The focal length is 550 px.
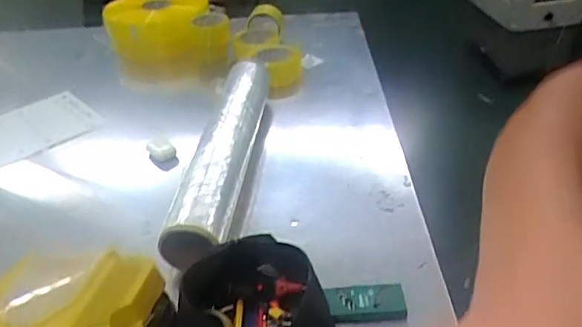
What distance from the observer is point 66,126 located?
108.8cm

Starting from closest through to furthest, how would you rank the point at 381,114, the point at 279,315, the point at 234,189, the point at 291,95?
the point at 279,315, the point at 234,189, the point at 291,95, the point at 381,114

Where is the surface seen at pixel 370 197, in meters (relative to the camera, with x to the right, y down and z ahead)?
(0.127, 0.054, 0.870)

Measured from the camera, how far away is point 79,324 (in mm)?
444

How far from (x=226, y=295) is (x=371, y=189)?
1.028 feet

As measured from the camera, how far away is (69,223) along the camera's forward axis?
2.962 ft

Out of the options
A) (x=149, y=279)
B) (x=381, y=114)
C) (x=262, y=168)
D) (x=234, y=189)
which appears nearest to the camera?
(x=149, y=279)

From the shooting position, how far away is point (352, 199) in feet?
2.843

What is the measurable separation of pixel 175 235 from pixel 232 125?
24.5cm

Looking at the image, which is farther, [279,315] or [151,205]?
[151,205]

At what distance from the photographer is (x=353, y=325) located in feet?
2.214

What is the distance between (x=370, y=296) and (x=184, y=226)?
0.256m

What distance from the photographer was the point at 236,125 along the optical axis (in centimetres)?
89.5

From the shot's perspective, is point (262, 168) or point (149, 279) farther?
point (262, 168)

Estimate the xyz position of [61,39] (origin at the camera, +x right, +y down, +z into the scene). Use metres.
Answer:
(-0.545, -0.296, 1.300)

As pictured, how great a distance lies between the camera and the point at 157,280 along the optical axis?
53.8cm

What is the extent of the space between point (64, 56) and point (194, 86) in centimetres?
49.1

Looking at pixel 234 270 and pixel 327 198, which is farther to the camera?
pixel 327 198

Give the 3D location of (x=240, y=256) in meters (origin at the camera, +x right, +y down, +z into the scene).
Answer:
(-0.063, 0.116, 0.677)

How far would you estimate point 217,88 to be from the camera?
1038 mm

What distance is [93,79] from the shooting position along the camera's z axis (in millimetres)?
1378

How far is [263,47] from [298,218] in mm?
474

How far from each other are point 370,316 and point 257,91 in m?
0.507
